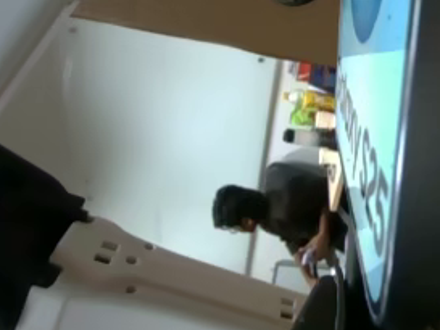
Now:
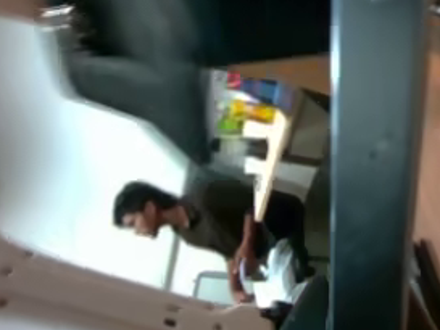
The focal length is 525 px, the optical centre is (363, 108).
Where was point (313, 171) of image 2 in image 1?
hidden
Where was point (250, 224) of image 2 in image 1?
[326, 215]
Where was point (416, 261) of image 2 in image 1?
out of view
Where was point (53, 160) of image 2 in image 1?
[139, 155]
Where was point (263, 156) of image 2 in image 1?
[334, 147]
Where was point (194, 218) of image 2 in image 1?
[271, 208]
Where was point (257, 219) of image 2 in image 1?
[331, 209]
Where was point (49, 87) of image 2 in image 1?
[132, 87]
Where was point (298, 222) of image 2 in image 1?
hidden
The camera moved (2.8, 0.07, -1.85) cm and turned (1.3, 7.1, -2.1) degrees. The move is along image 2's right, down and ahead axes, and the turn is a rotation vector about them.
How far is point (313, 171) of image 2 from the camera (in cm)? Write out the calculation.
In image 1: hidden, so can't triangulate
Depth ≈ 277.1 cm
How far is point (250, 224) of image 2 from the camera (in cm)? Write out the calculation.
In image 1: (326, 215)
Lens distortion: small
With the camera's turn undone = (326, 215) rotated by (-1.3, -7.1, 2.1) degrees = (255, 227)
Shift in x = 255 - 250 = 5 px, too small to triangulate
Depth ≈ 257.2 cm
